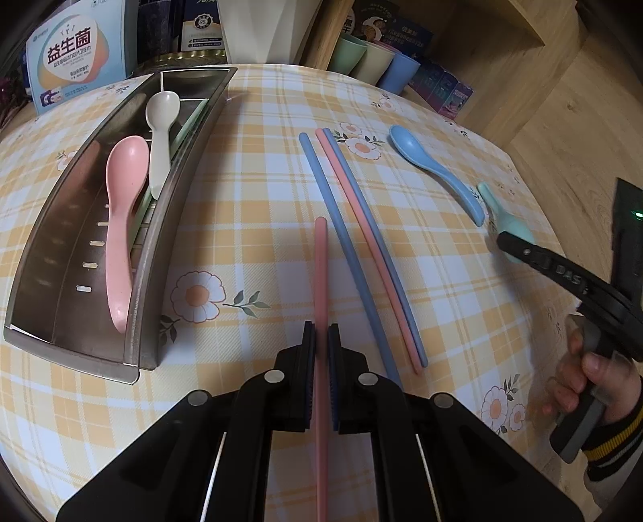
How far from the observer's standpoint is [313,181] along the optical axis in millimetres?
184

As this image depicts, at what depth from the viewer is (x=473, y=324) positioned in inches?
6.49

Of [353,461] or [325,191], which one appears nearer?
[353,461]

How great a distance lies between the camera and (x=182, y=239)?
13.3cm

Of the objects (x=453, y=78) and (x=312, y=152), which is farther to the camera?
(x=453, y=78)

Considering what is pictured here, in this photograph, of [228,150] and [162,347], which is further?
[228,150]

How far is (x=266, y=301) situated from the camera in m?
0.131

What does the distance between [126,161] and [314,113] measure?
202mm

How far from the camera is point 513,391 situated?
0.145m

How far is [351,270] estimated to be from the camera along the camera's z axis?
155mm

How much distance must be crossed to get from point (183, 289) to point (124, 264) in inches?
1.44

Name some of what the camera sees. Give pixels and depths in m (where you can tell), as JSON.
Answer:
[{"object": "pink chopstick", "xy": [320, 273], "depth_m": 0.147}, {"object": "steel utensil tray", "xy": [60, 281]}, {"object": "white spoon", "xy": [161, 133], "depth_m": 0.144}, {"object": "checked yellow tablecloth", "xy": [249, 169], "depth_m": 0.173}, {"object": "pink spoon", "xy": [123, 225], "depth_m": 0.104}]

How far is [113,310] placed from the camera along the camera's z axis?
0.088 metres

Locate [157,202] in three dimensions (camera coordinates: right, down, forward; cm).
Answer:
(-7.6, -3.0, 9.5)

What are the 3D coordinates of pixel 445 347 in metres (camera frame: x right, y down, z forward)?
(0.086, 0.056, 0.148)

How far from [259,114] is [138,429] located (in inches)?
10.93

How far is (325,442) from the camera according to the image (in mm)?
103

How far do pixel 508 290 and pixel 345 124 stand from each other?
0.254 m
